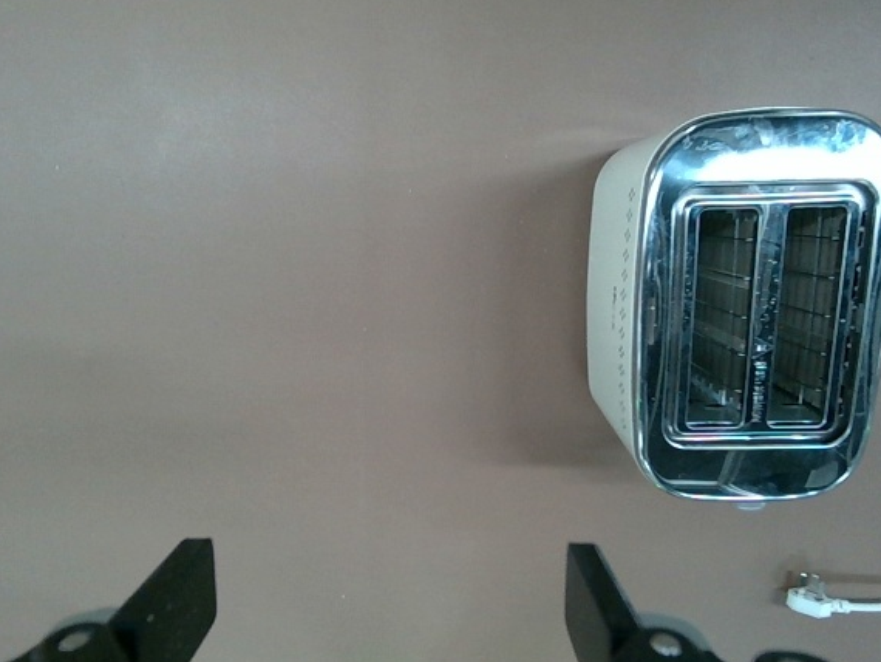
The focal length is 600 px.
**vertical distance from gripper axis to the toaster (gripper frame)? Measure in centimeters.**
6.5 centimeters up.

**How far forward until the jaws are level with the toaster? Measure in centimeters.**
23.9 centimeters.

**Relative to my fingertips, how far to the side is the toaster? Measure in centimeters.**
21.4 centimeters right.

